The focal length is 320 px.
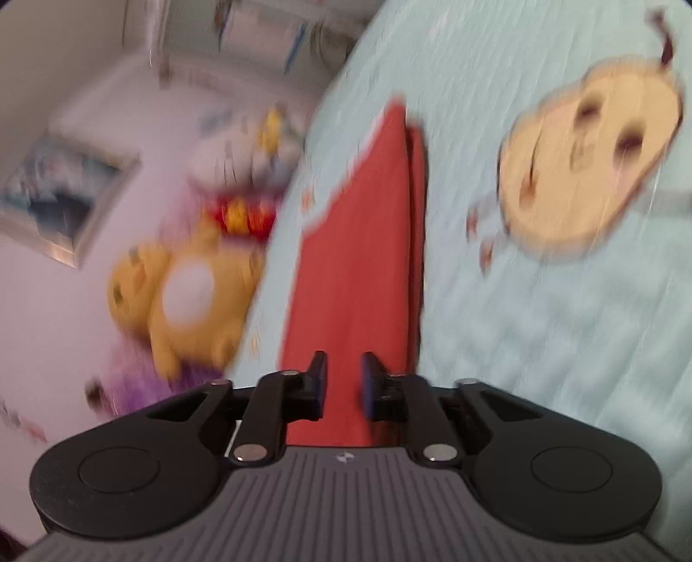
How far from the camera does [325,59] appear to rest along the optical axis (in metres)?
2.032

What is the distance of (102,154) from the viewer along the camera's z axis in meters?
1.356

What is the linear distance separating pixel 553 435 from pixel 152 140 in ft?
6.914

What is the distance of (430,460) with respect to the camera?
0.184 feet

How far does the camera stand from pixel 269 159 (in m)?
1.352

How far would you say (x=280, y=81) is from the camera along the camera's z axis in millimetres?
2199

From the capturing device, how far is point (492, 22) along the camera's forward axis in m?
0.252

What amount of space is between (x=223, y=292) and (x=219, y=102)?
161.1cm

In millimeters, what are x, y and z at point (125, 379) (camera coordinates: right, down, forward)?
(-858, 374, 996)

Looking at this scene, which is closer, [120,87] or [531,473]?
[531,473]

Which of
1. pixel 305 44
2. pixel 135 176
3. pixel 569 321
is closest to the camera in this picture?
pixel 569 321

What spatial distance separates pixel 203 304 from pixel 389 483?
1021 mm

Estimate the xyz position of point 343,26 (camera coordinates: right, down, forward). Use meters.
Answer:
(-0.027, -1.820, 1.766)

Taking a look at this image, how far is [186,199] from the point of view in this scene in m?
1.403

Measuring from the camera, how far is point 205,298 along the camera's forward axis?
966 mm

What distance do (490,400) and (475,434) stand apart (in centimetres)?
1.3

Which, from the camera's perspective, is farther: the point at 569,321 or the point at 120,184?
the point at 120,184

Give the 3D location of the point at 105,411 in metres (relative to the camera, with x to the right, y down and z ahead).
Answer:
(-0.942, 0.501, 0.921)

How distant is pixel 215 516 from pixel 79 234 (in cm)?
177.9

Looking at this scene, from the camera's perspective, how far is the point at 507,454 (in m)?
0.054

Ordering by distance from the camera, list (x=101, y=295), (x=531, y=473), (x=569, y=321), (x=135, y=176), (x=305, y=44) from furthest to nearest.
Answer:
(x=305, y=44) > (x=135, y=176) > (x=101, y=295) > (x=569, y=321) > (x=531, y=473)

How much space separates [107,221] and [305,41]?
184.8 centimetres
